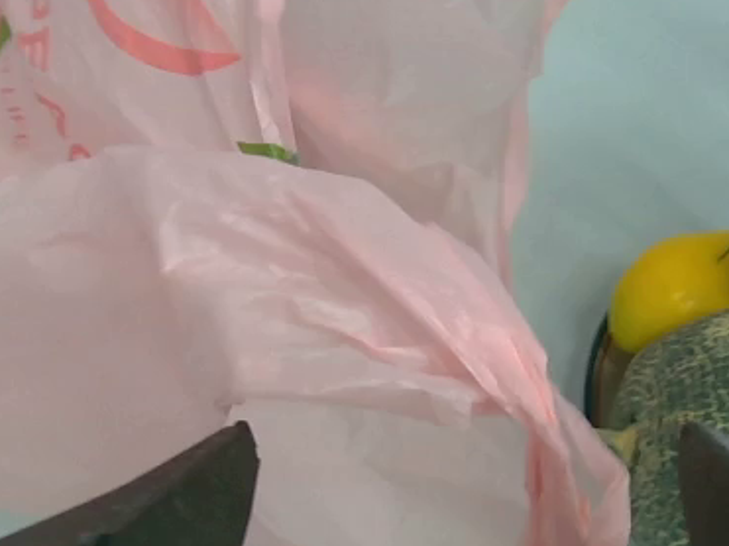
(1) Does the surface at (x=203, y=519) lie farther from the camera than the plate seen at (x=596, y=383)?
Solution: no
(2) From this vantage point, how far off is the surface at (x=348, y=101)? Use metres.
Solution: Along the camera's viewing axis, the surface at (x=348, y=101) is 0.420 metres out.
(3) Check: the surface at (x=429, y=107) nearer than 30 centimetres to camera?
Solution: no
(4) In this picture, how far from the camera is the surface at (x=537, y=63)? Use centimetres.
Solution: Relative to the camera, the surface at (x=537, y=63) sits at a depth of 46.1 centimetres.
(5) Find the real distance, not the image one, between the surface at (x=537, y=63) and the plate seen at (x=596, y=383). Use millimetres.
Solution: The surface at (x=537, y=63) and the plate seen at (x=596, y=383) are 199 millimetres apart.
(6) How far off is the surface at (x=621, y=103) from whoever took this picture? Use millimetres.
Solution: Looking through the camera, the surface at (x=621, y=103) is about 470 millimetres away.
